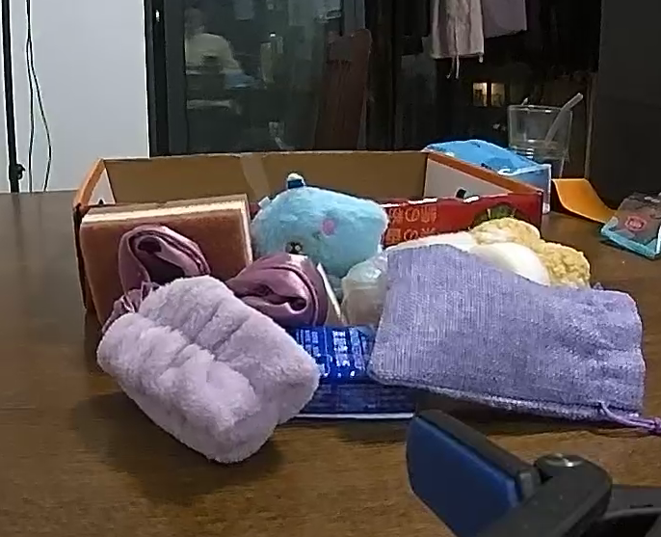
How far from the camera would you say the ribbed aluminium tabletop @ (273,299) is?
can't see any ribbed aluminium tabletop
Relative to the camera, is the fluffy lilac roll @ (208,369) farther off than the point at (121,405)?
no
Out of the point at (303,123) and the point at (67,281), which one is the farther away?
the point at (303,123)
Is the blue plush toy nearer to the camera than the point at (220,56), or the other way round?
the blue plush toy
